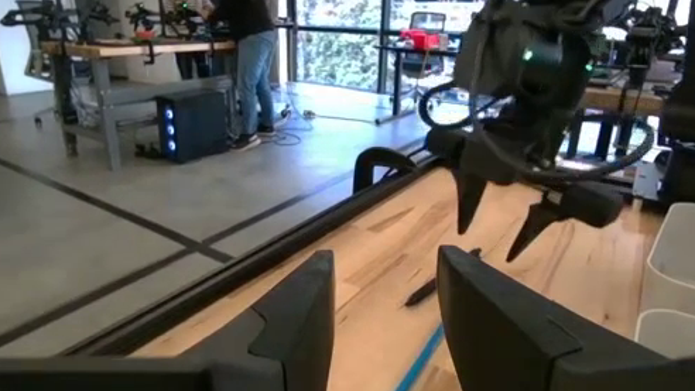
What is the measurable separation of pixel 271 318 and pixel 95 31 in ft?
14.284

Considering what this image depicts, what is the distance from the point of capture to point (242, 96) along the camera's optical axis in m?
3.798

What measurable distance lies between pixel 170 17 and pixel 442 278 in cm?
415.2

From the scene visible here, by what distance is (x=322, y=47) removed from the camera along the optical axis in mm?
5250

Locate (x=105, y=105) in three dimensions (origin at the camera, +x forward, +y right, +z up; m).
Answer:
(3.381, -1.816, 0.678)

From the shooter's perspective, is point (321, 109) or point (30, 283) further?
point (321, 109)

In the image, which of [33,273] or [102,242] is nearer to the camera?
[33,273]

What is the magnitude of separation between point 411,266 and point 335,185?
2729 millimetres

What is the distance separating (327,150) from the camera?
3.973m

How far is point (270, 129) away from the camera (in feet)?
13.980

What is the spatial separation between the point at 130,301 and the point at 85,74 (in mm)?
2589

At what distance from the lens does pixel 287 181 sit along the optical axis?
3255mm

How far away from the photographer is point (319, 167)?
3.568 metres

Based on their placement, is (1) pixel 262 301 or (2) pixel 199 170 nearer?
(1) pixel 262 301

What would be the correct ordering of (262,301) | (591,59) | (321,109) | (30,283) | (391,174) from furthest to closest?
(321,109) > (30,283) > (391,174) > (591,59) > (262,301)

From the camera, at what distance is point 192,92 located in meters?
3.598

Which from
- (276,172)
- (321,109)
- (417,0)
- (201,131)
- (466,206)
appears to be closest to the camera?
(466,206)

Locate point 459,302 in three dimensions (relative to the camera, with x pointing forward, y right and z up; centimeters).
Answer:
(9.0, 2.2, -2.1)

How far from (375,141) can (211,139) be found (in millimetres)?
1478

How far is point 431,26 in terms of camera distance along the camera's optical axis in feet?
15.298

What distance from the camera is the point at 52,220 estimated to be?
101.64 inches

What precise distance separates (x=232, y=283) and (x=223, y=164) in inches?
129.79

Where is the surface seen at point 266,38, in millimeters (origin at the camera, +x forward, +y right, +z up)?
(3649, -654, 1260)
